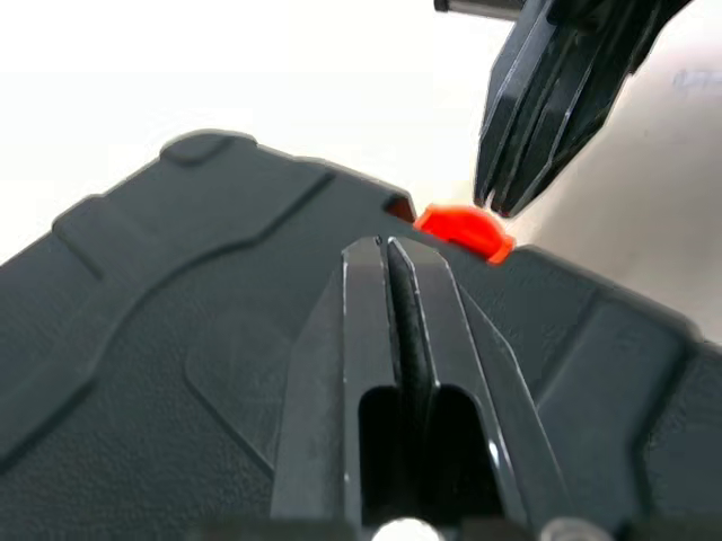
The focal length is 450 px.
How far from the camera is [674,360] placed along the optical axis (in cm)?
10.8

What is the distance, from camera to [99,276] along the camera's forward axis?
14.5 cm

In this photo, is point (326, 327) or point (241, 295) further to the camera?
point (241, 295)

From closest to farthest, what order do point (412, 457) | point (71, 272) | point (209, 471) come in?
1. point (412, 457)
2. point (209, 471)
3. point (71, 272)

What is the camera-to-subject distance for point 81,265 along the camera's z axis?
0.150 m

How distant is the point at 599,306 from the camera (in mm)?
115

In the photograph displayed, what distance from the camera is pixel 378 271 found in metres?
0.071

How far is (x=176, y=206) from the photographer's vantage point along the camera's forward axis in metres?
0.160

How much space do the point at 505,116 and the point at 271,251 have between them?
8.0cm

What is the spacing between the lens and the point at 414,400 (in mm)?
62

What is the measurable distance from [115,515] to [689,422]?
0.445 ft

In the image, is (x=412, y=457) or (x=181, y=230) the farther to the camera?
(x=181, y=230)

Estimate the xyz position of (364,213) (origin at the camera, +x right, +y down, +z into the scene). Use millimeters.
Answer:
(1, -19, 147)

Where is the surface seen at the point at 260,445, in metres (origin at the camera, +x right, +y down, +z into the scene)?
(-0.023, 0.039, 0.101)

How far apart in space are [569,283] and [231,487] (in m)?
0.098

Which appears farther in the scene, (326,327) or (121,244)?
(121,244)

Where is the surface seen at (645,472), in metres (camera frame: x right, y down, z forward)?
(0.063, 0.044, 0.098)

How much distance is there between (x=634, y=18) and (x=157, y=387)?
0.156 meters

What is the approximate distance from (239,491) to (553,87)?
0.127 metres

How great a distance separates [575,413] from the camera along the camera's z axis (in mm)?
104

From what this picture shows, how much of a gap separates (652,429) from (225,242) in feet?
0.418

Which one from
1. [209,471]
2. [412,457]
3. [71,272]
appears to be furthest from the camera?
[71,272]

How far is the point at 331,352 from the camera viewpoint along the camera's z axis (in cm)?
6.0
